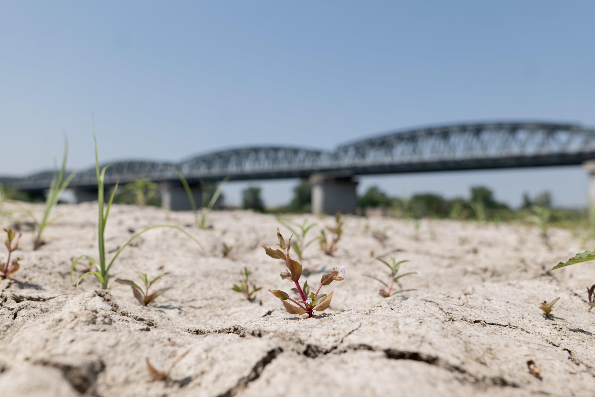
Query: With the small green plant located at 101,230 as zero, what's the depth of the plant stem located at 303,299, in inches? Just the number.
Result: -2.0
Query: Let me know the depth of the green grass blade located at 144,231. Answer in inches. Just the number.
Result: 11.3
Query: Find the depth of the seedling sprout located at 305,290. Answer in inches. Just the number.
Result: 9.6
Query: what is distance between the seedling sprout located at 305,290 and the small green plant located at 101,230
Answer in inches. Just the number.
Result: 7.0
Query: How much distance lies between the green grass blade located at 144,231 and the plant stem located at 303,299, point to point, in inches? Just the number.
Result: 5.6
